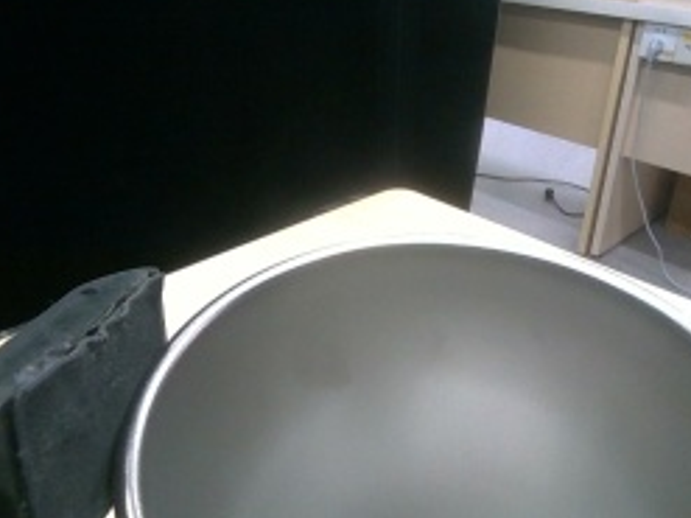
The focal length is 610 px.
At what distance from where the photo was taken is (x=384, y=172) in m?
1.484

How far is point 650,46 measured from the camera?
1441mm

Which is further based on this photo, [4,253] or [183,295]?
[4,253]

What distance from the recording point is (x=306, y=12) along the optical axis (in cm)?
114.5

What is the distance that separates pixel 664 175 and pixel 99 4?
1637 millimetres

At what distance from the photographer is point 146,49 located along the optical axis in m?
0.950

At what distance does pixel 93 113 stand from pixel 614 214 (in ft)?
4.667

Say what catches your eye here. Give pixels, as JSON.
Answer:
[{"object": "steel bowl", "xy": [460, 429]}]

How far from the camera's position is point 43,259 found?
957 mm

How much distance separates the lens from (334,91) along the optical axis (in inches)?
50.00

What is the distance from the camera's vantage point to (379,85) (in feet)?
4.457

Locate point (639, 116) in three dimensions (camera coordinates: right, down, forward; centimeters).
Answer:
(77.3, -37.5, 154.7)

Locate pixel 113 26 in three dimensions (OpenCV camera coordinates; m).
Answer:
(-0.338, -0.340, 0.900)

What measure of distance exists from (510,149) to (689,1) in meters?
1.206

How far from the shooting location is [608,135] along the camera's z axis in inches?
62.99

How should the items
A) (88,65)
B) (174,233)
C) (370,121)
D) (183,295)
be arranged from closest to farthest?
(183,295) → (88,65) → (174,233) → (370,121)

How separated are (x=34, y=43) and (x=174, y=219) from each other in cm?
36.8

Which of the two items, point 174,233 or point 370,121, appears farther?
point 370,121
